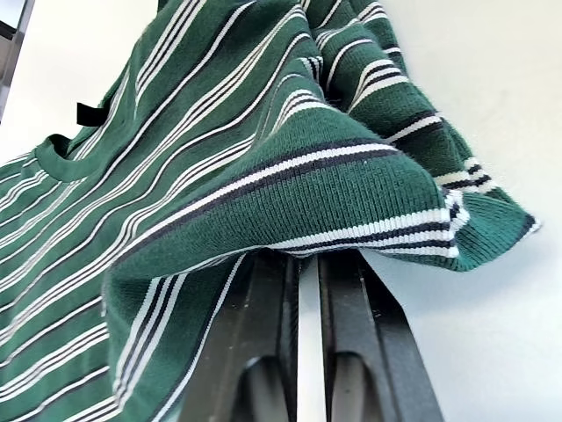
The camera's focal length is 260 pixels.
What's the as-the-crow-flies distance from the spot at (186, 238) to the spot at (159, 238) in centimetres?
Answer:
0.8 cm
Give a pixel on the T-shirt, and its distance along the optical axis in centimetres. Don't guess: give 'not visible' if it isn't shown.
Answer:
(290, 177), 6.2 cm
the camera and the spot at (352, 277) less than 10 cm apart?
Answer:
yes
